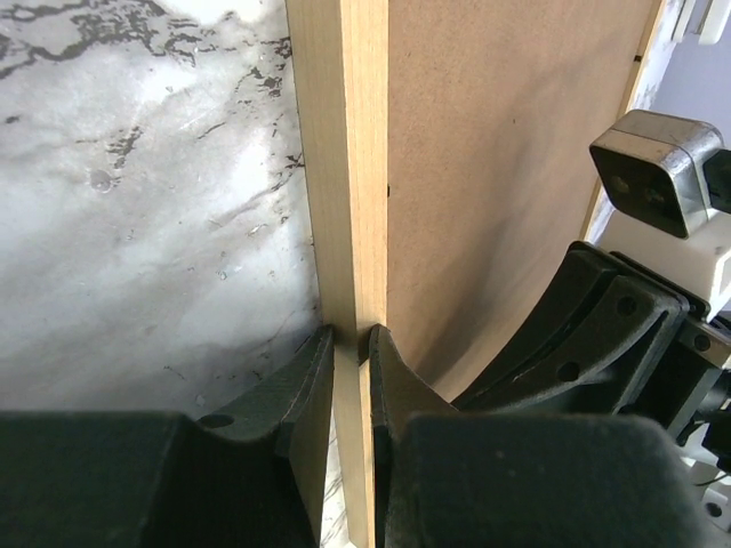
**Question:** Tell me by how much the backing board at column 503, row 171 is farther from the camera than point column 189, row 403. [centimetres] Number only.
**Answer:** 10.6

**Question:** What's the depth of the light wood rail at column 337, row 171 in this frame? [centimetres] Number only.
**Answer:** 10.8

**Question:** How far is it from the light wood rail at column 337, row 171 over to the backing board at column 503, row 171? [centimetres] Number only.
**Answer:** 13.6

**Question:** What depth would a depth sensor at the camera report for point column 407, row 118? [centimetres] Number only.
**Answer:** 13.7

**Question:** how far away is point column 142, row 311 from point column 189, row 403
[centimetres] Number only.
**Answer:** 3.3

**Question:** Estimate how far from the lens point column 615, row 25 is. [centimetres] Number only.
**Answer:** 28.1

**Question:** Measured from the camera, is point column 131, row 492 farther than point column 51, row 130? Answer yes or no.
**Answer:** No

